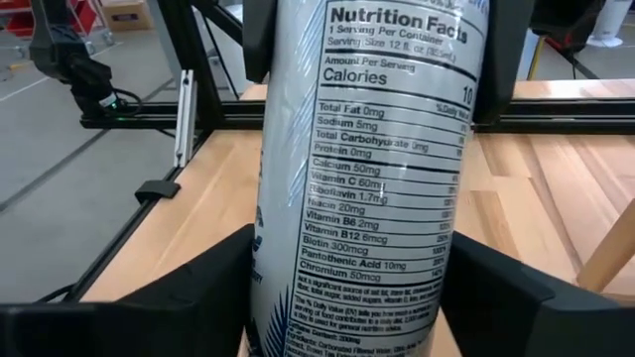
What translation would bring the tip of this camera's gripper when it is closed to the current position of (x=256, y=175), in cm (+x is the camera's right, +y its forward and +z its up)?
(-9.3, 34.4, 2.6)

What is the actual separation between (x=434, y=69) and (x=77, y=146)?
2678 millimetres

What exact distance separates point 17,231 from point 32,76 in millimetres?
2729

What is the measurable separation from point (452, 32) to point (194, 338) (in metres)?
0.08

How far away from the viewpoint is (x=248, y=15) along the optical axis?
0.253 feet

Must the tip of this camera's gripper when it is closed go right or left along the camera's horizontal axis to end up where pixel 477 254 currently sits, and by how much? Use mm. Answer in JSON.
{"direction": "right", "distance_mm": 30}

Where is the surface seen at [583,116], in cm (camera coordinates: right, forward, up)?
(39.1, 46.7, 9.4)

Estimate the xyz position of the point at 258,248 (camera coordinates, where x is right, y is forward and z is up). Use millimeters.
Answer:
(-14, 82, -17)

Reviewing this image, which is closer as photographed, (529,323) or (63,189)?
(529,323)

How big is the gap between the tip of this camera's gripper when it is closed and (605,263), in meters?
0.27

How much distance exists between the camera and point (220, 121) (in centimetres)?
55.8

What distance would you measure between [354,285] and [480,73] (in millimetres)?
60

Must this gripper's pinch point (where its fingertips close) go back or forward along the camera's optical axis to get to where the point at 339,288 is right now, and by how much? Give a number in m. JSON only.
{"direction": "back", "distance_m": 0.038}

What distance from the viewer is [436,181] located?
72mm

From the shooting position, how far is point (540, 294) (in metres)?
0.06

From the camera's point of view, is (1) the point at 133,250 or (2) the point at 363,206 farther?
(1) the point at 133,250

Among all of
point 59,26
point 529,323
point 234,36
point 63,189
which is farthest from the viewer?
point 63,189

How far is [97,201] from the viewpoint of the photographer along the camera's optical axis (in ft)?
5.52

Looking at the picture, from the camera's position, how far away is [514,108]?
1.631 ft

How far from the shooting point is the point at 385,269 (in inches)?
2.81

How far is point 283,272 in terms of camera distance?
0.248 feet

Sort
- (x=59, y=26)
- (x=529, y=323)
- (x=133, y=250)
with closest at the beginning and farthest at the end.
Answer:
(x=529, y=323) < (x=133, y=250) < (x=59, y=26)

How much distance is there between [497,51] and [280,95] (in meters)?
0.05

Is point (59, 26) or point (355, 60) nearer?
point (355, 60)

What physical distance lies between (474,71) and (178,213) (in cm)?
40.0

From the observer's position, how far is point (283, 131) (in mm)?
75

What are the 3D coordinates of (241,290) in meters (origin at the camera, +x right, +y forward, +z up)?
(-0.019, 0.085, -0.029)
